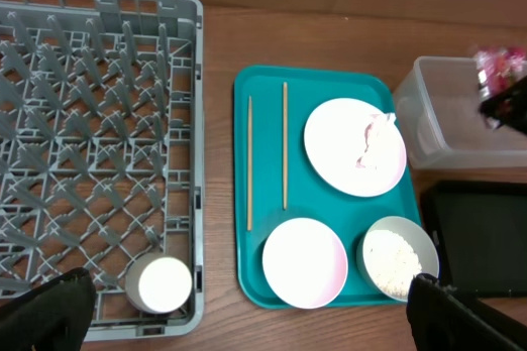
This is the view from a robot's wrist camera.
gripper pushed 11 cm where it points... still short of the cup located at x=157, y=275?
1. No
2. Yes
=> 2
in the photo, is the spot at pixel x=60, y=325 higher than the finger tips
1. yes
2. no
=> 2
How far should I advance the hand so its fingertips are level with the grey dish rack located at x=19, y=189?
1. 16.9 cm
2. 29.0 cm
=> 2
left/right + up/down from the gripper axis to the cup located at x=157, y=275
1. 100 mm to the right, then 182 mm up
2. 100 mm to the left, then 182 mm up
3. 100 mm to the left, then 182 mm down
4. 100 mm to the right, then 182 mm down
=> 3
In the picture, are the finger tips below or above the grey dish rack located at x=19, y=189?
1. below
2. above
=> 1
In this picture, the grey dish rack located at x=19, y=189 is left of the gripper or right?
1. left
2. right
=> 1
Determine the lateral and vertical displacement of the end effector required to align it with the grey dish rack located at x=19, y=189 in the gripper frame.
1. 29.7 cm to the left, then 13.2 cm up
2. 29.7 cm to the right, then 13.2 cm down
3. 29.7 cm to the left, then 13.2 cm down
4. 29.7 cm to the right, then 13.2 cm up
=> 3
